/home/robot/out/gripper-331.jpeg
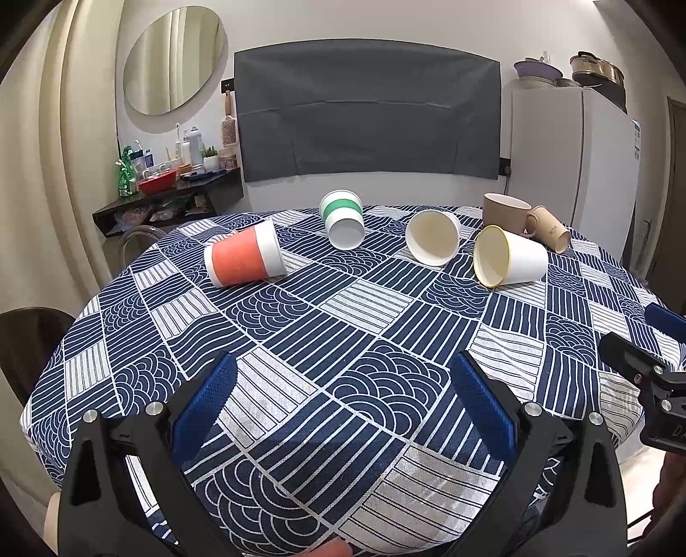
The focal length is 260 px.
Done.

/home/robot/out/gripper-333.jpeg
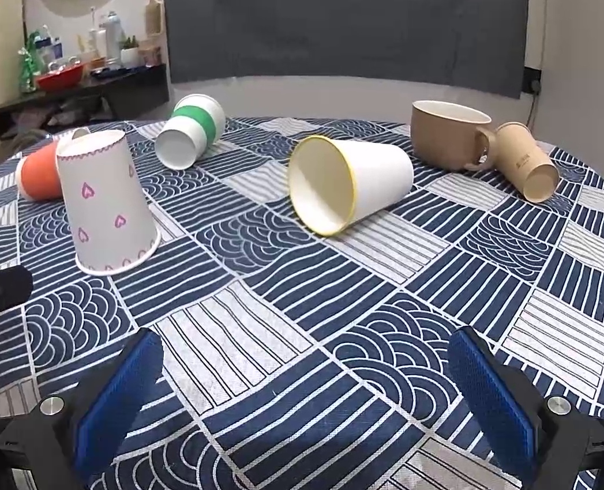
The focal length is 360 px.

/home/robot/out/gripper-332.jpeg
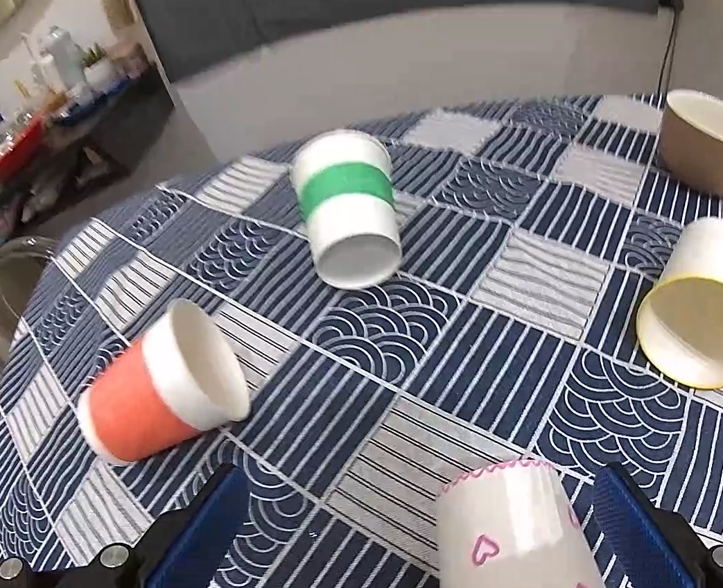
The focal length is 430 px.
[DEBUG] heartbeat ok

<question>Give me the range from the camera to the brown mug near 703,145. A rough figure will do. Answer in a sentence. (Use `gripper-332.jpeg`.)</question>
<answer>Its depth is about 24 centimeters.</answer>
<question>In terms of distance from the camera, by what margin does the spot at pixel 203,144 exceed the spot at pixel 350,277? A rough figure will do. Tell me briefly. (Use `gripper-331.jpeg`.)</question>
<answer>60 centimeters farther.</answer>
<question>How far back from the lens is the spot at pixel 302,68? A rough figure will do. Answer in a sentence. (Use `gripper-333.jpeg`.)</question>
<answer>The camera is 98 centimeters from the spot at pixel 302,68.</answer>
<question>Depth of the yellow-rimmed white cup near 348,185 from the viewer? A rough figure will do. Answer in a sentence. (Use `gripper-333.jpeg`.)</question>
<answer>The camera is 26 centimeters from the yellow-rimmed white cup near 348,185.</answer>
